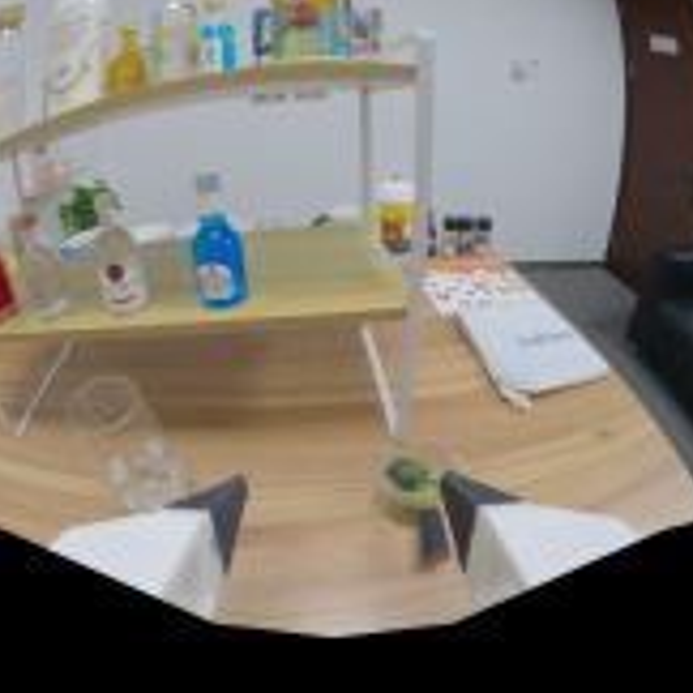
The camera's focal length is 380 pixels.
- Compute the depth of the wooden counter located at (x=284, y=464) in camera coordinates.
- 34.9 cm.
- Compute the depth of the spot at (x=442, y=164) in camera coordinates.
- 193.0 cm.
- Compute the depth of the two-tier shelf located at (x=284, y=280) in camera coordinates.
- 31.2 cm.
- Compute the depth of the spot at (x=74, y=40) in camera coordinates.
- 13.0 cm.
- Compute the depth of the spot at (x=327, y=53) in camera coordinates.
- 17.4 cm.
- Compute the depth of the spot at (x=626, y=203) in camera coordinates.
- 202.8 cm.
